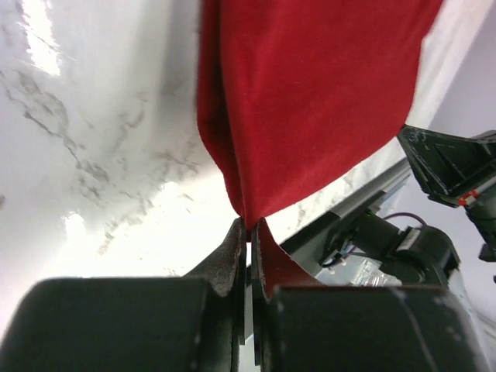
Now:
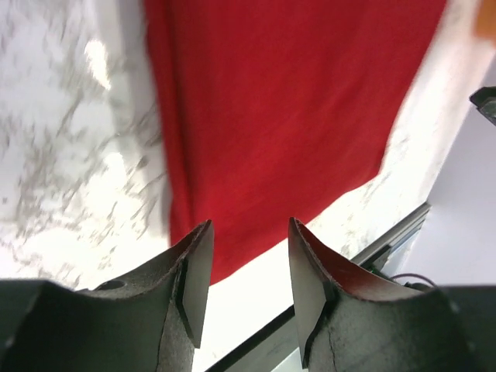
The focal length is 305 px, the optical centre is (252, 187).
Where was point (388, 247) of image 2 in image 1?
[382, 193]
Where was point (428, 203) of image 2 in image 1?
hidden
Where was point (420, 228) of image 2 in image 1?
[405, 185]
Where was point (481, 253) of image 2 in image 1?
hidden
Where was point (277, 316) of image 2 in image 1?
hidden
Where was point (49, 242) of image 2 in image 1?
out of view
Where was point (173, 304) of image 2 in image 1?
on the gripper
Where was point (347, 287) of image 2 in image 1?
on the gripper
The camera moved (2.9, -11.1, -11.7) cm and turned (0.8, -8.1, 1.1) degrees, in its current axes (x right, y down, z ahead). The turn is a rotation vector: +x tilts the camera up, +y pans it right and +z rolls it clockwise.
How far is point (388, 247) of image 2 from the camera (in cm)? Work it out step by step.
In image 1: (382, 193)
Lens distortion: small
With the camera's turn undone = (382, 193) rotated by (-0.8, 8.1, -1.1) degrees = (437, 195)
Shift in y = 195 - 247 = -52 px
Pixels from centre = 195 - 187 = 8 px
Depth = (focal length * move down - pixels from centre * move ahead) / shift = (305 * (-11.1) - 8 * (-11.7)) / (-52) = (-3385.5 - (-93.6)) / (-52) = -3291.9 / (-52) = 63.3 cm
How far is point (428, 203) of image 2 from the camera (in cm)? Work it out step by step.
In image 1: hidden, so can't triangulate
Depth ~ 75.3 cm
